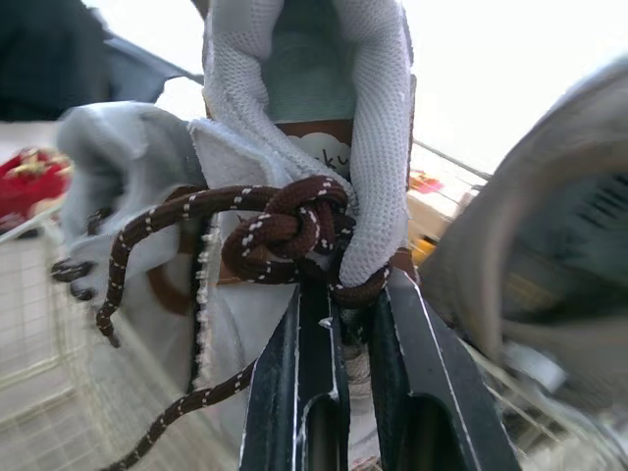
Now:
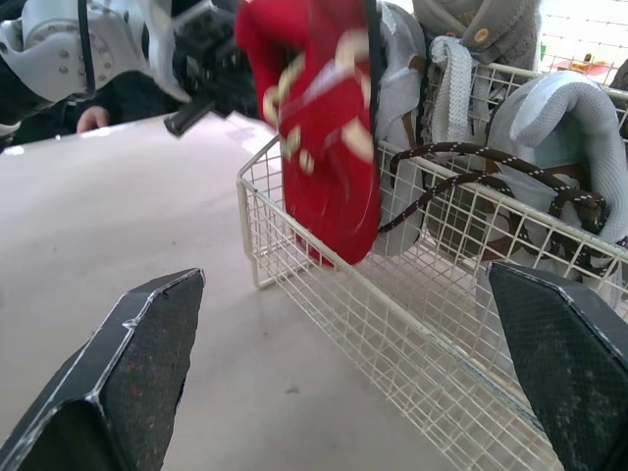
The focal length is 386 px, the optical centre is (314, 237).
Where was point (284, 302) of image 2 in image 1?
out of view
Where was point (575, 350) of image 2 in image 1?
on the gripper
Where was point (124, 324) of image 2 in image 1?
on the gripper
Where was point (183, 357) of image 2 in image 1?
on the gripper
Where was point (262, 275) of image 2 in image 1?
out of view
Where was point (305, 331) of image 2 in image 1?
out of view
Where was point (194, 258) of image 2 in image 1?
out of view
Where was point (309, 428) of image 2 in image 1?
out of view
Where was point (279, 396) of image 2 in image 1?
out of view
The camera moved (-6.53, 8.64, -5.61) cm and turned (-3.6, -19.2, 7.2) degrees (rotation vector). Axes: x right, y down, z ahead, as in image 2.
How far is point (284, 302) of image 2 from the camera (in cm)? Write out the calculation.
In image 1: out of view, so can't triangulate
Depth by eye ≈ 32.2 cm
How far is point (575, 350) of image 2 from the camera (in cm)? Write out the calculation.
In image 1: it moves with the camera, so can't triangulate
Depth by eye ≈ 6.7 cm
